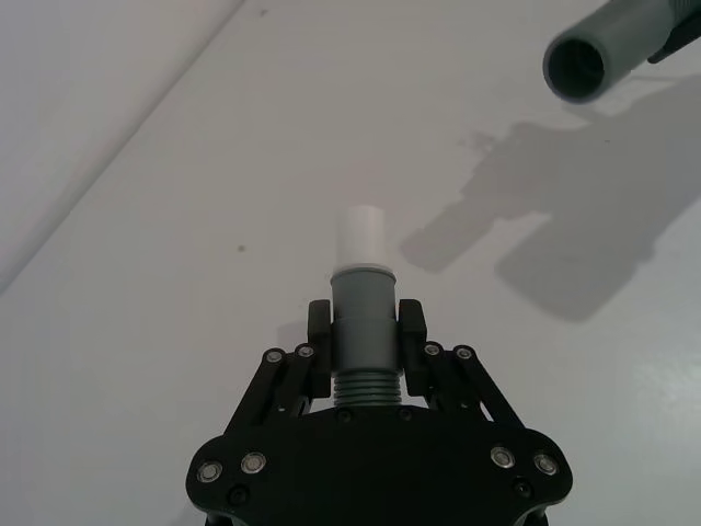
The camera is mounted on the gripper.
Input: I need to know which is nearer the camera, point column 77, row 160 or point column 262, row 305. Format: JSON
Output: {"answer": "point column 262, row 305"}
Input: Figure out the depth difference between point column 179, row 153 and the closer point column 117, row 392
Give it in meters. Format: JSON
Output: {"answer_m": 0.103}
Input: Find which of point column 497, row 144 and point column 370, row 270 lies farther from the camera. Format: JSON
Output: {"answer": "point column 497, row 144"}
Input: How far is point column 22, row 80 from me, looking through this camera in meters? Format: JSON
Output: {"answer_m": 0.345}
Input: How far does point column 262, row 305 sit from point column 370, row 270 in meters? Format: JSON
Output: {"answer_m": 0.141}
